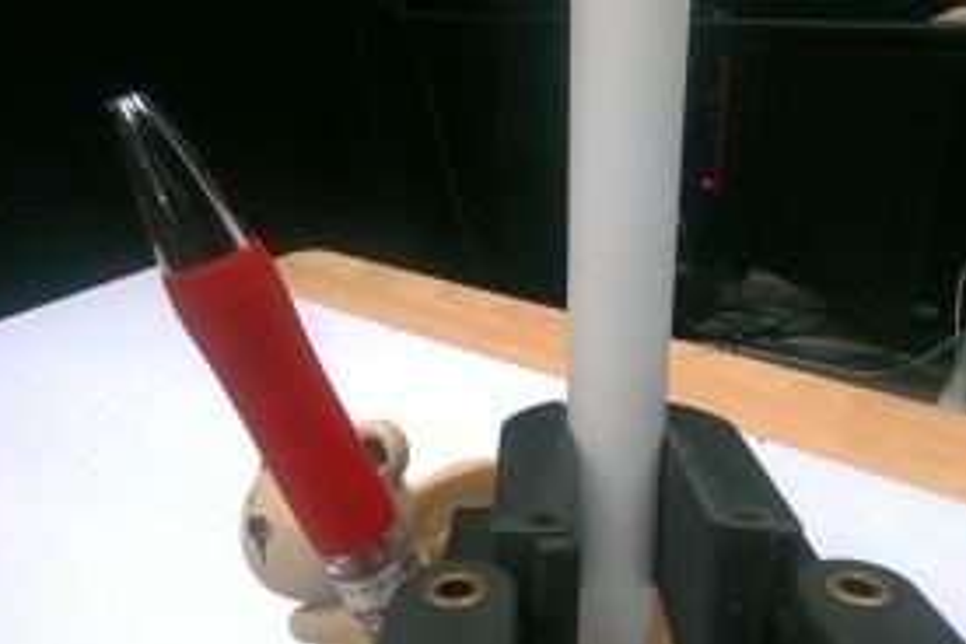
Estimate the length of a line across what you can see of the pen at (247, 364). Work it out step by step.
Physical size: about 1.0 cm
Edges: (218, 380), (302, 337)
Size in pixels = sqrt((302 - 218)^2 + (380 - 337)^2) = 94 px
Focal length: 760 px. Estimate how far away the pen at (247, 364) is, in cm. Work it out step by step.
Depth = focal length * physical size / size in pixels = 760 * 1.0 / 94 = 8.1 cm
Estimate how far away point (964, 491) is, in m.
0.294
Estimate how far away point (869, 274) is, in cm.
164.6
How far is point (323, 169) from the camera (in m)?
1.306
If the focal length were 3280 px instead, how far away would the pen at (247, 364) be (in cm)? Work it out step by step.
Depth = focal length * physical size / size in pixels = 3280 * 1.0 / 94 = 34.9 cm
